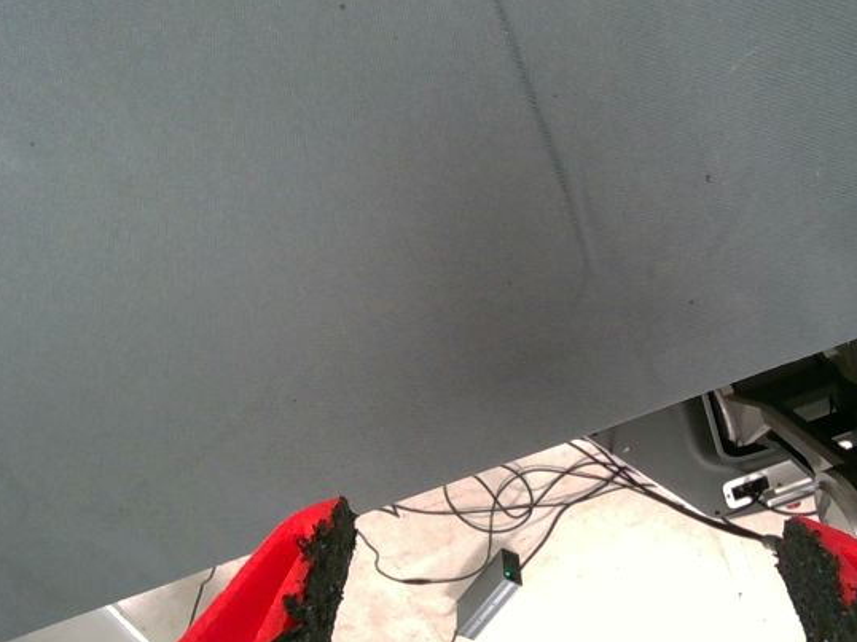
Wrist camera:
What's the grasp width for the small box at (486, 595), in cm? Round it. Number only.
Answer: 8
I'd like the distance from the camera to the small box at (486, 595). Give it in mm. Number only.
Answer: 1260
